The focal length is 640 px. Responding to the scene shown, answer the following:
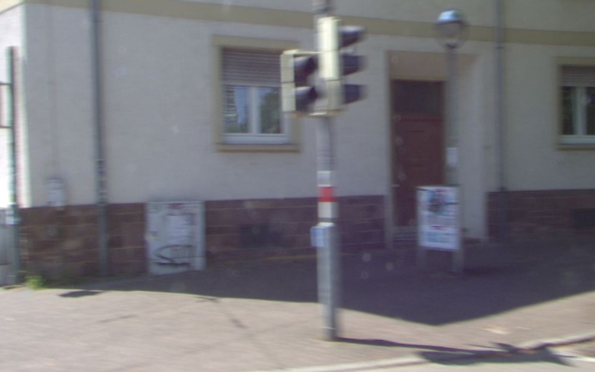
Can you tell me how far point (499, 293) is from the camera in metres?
8.00

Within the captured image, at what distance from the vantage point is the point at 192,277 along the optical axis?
947cm

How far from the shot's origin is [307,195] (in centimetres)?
1111

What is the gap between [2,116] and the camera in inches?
367

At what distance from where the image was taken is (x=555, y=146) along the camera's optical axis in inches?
491

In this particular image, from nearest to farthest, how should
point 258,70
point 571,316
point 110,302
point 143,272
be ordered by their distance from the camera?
point 571,316 → point 110,302 → point 143,272 → point 258,70

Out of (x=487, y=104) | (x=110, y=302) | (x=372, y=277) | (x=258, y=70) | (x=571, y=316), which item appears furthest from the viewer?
(x=487, y=104)

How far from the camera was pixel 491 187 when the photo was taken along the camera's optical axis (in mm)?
12156

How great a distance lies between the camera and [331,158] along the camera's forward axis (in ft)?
36.8

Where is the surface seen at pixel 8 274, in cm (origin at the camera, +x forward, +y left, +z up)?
(972, 420, -126)

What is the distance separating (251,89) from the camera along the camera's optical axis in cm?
1084

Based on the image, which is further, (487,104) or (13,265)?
(487,104)

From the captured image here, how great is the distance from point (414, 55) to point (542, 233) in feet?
13.8

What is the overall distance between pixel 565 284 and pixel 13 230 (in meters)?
7.65

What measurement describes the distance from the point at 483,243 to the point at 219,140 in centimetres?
534

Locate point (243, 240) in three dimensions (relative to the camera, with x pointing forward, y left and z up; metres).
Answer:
(10.70, 0.88, -0.87)

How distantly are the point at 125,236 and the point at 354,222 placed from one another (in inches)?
152

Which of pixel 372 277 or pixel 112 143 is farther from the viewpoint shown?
pixel 112 143

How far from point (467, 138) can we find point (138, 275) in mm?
6622

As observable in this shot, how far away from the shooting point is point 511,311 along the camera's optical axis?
7186mm

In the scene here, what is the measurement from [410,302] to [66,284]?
15.9ft

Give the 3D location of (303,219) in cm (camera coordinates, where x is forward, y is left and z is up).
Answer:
(1101, -12, -56)

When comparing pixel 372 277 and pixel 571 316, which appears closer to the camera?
pixel 571 316
